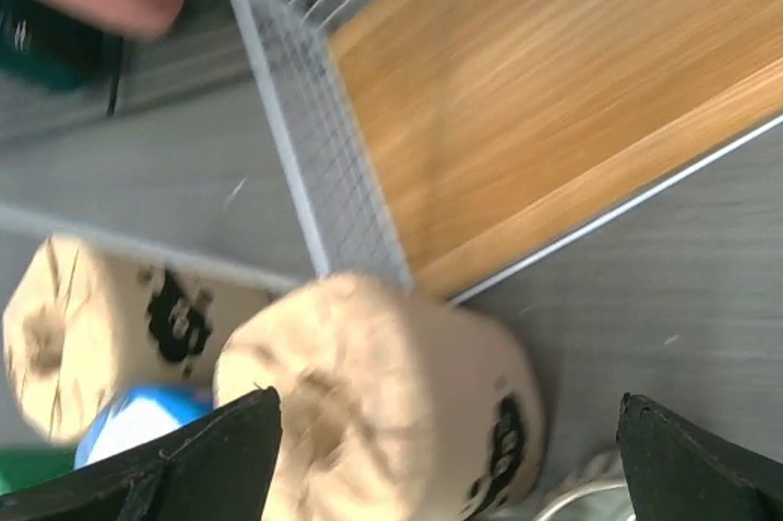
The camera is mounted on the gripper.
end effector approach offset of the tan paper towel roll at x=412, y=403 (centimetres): 2.7
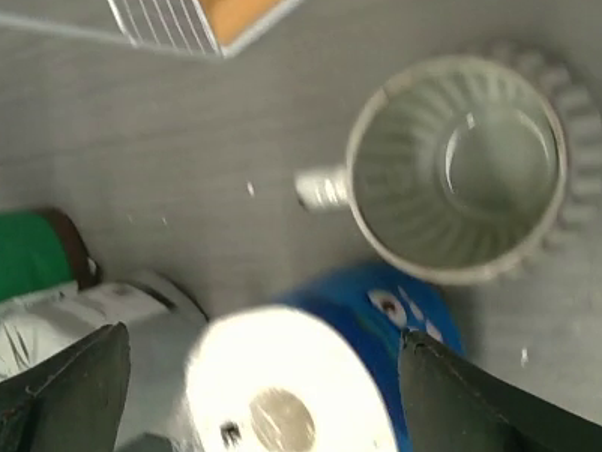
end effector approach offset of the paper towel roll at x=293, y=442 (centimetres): 2.3
